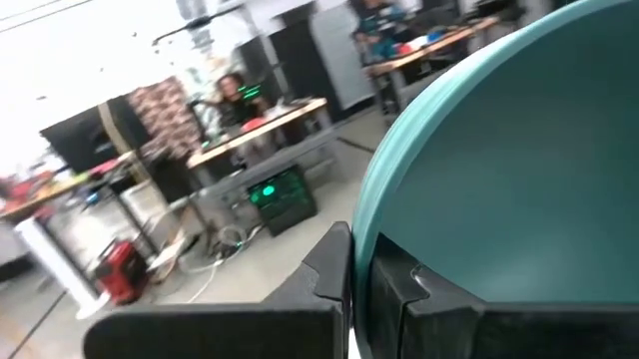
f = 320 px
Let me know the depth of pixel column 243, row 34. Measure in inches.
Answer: 153.6 in, roughly.
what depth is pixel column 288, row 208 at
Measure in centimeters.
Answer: The camera is 297.5 cm from pixel column 288, row 208.
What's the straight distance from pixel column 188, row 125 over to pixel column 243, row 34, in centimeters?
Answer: They're about 154.6 cm apart.
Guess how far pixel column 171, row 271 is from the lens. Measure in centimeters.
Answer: It's 296.3 cm away.
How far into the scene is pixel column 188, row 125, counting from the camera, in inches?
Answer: Approximately 120.3 in.
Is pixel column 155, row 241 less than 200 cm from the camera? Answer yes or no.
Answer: No.
